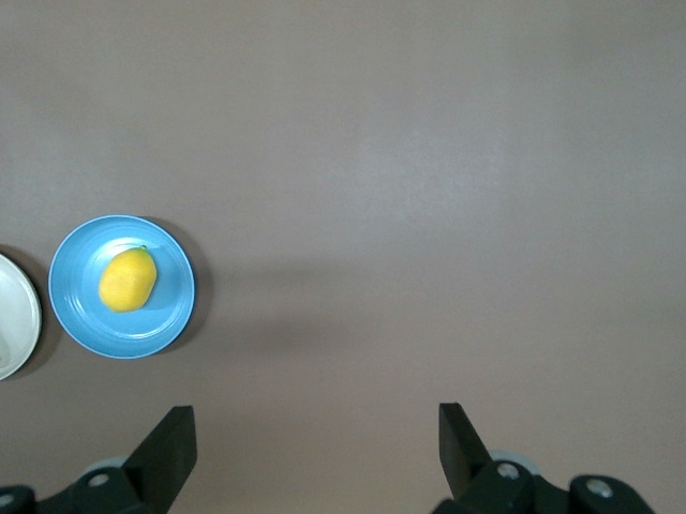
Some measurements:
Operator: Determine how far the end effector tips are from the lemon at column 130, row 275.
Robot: 17 in
